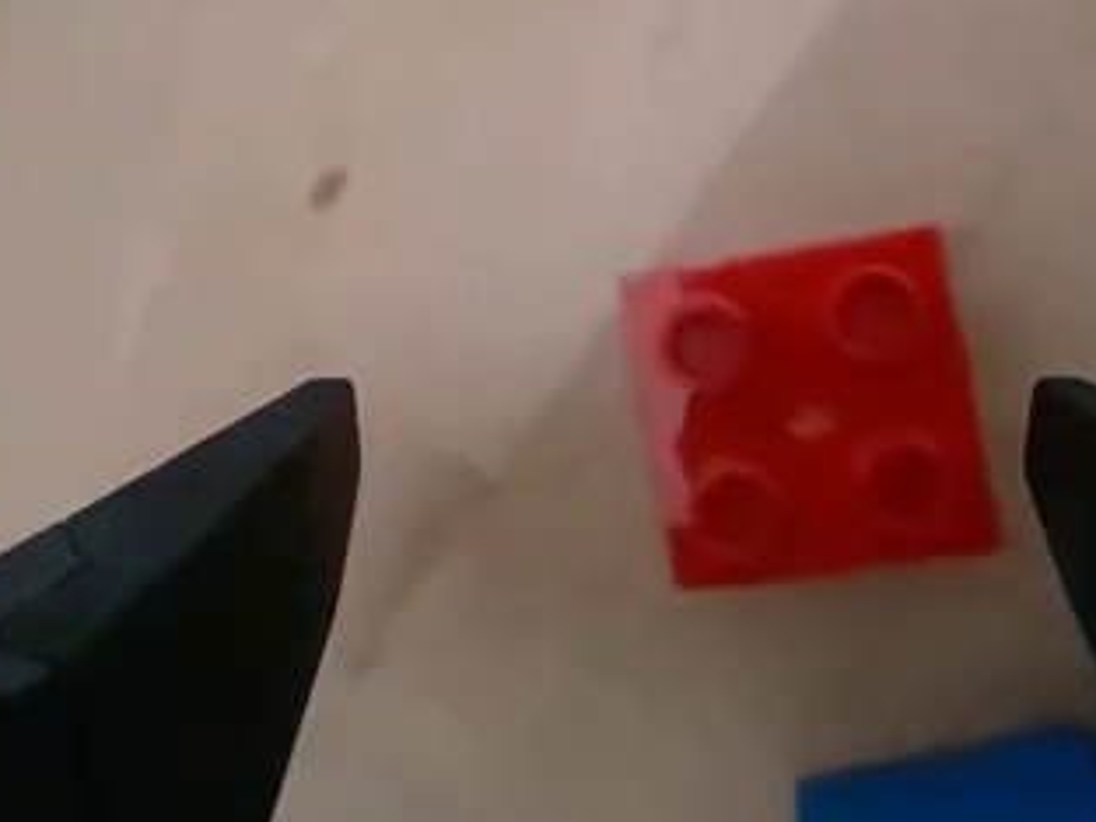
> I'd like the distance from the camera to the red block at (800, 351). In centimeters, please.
11.1 centimeters
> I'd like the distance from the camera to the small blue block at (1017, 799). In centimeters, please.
11.4 centimeters
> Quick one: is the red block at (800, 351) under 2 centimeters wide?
no
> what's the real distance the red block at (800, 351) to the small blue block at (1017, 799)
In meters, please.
0.051 meters
